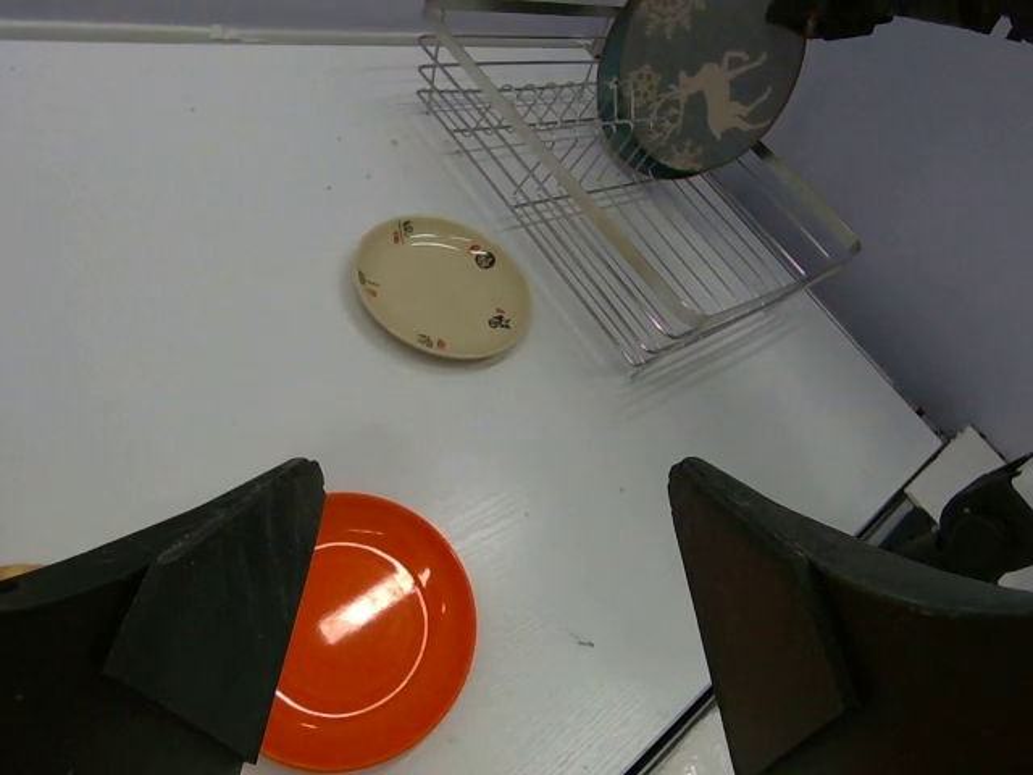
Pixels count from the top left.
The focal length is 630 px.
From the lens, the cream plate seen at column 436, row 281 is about 53 centimeters away.
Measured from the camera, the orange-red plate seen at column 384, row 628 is 37 centimeters away.
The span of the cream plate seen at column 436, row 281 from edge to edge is 15 centimeters.
